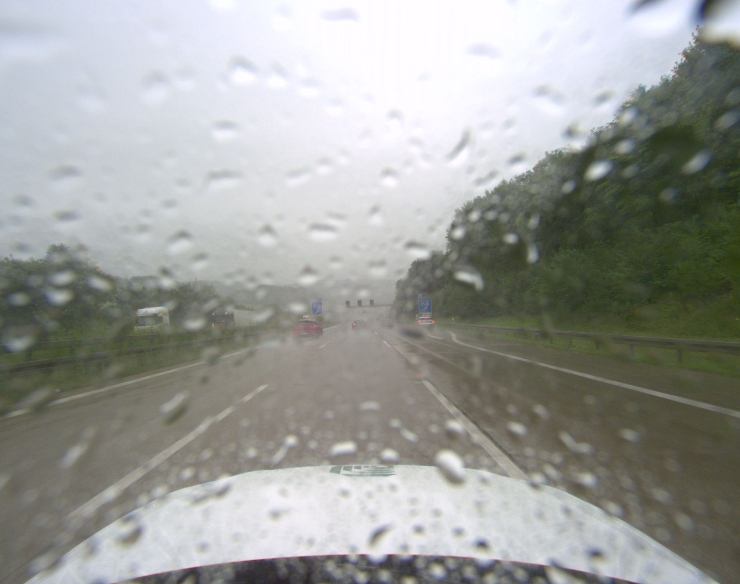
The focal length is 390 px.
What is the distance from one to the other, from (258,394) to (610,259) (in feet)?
83.6

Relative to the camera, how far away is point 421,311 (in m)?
77.4

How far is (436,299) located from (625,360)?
64.7 m

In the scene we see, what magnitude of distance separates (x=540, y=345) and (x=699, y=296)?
806 centimetres

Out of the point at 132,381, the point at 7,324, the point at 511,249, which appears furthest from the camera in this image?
the point at 511,249

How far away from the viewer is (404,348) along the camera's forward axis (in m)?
77.2

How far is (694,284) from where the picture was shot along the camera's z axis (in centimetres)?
1989

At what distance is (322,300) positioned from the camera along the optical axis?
7732 centimetres

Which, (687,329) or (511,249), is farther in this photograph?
(511,249)

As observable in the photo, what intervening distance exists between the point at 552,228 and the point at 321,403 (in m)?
38.4

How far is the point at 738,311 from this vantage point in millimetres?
16586

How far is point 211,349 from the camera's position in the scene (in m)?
18.3

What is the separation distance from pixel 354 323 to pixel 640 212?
28.9 meters

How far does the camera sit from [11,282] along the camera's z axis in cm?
3327

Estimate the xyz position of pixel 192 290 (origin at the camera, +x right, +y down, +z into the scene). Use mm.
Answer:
(-33684, -122, 72792)

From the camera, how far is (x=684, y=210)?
2990cm

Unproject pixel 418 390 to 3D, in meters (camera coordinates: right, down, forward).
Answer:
(0.98, 2.01, 7.92)

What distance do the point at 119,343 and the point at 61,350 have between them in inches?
103

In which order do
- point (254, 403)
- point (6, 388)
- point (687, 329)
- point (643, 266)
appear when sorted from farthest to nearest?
point (643, 266), point (687, 329), point (6, 388), point (254, 403)

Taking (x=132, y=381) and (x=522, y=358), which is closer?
(x=132, y=381)

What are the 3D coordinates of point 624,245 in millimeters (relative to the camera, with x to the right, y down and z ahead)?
(15771, -2763, 25149)

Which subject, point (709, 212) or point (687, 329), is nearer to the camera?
point (687, 329)

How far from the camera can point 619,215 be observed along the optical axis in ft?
102
